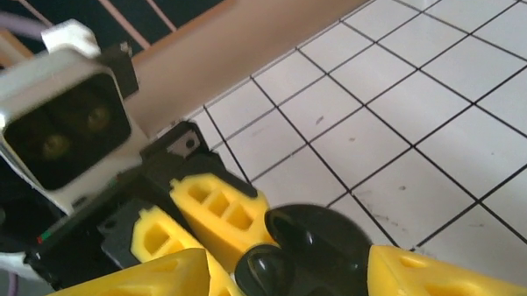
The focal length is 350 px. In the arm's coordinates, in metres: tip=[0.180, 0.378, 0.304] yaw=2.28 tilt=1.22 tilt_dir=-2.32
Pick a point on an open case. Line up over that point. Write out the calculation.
Open case: pixel (302, 295)
Spot straight below the gripper: (311, 294)
Error right in the image ≈ -0.003 m
Error up in the image ≈ 0.000 m
Image right, in the arm's axes = (cos(yaw), sin(yaw)) = (cos(2.28), sin(2.28)) = (-0.651, 0.759)
Image up, in the arm's axes = (-sin(yaw), cos(yaw)) = (-0.759, -0.651)
Move = error right × image right + error up × image up = -0.003 × (-0.651, 0.759) + 0.000 × (-0.759, -0.651) = (0.002, -0.002) m
New position = tip + move = (0.180, 0.378) + (0.002, -0.002) = (0.182, 0.376) m
Distance to move = √(0.002² + (-0.002)²) = 0.003 m
Lined up before the move (within 0.02 m)? 0.003 < 0.02, so yes
